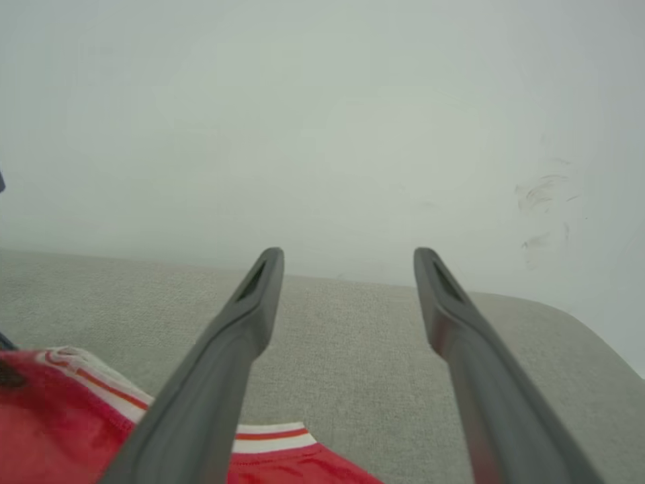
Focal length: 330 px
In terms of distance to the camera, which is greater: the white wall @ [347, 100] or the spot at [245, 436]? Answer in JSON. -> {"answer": "white wall @ [347, 100]"}
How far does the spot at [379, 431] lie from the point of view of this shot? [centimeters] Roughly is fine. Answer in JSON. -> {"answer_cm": 24}
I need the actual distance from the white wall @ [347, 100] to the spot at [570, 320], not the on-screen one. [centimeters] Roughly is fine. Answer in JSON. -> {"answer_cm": 46}
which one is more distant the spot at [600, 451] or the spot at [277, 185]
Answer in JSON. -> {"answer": "spot at [277, 185]"}
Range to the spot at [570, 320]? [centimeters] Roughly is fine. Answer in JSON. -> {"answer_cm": 41}
